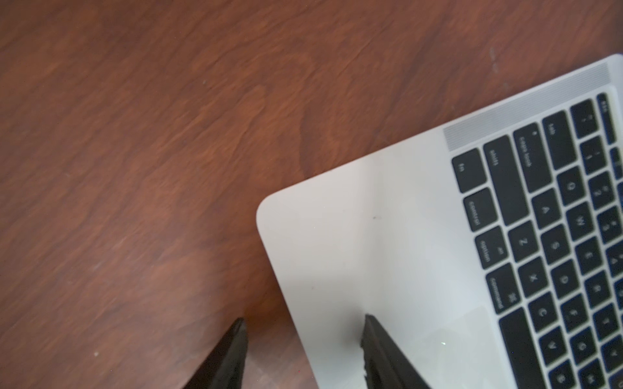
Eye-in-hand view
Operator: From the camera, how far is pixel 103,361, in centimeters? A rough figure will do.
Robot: It's 9 centimeters away.
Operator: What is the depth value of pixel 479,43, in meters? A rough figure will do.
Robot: It's about 0.11 meters away.
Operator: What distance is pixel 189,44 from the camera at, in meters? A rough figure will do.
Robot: Looks like 0.09 meters.
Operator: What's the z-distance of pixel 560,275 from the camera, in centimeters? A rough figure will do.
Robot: Close to 12 centimeters.
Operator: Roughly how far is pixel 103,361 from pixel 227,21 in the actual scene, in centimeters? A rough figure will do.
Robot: Looks like 14 centimeters.
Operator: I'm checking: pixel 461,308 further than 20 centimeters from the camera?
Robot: No.
